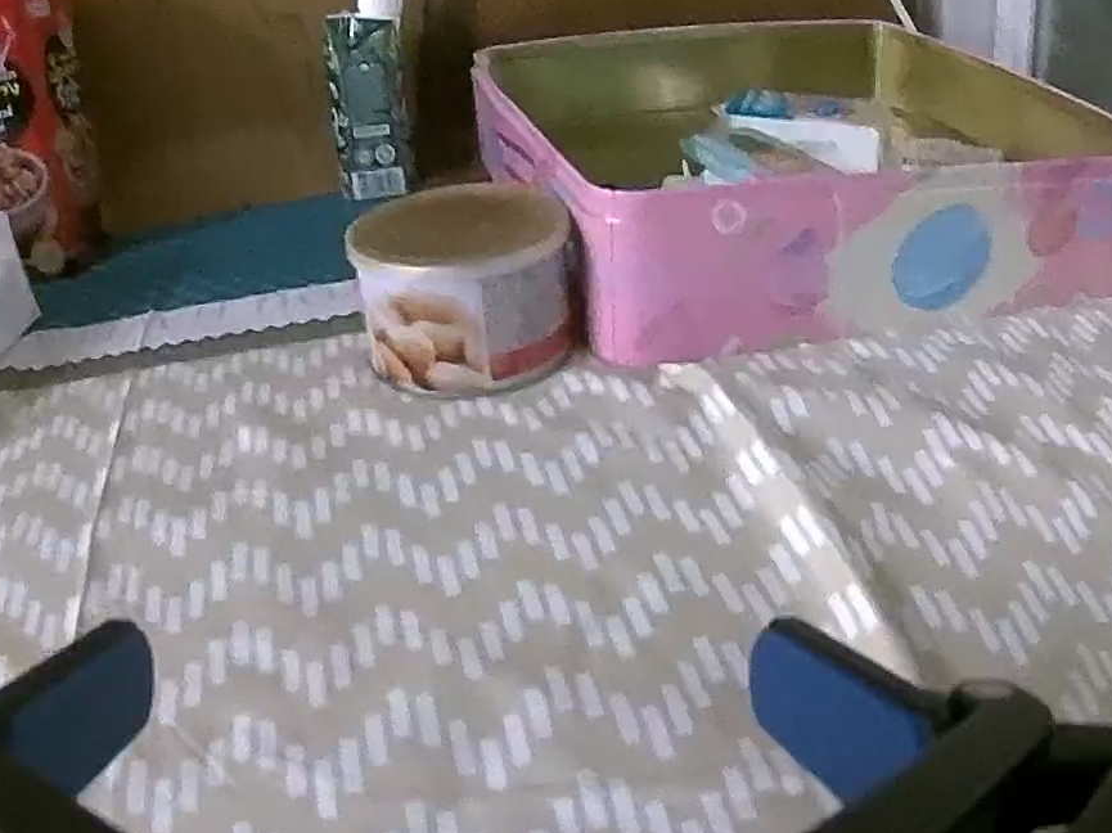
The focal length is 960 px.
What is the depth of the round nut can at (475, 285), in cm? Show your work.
Physical size: about 7.8 cm
Endpoints: (364, 313), (575, 262)
Size in the image = sqrt((575 - 364)^2 + (313 - 262)^2) = 217 px
Distance = focal length * physical size / size in the image = 960 * 7.8 / 217 = 34.5 cm
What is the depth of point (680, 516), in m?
0.277
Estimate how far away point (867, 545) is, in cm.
25.5
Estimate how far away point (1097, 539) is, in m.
0.242
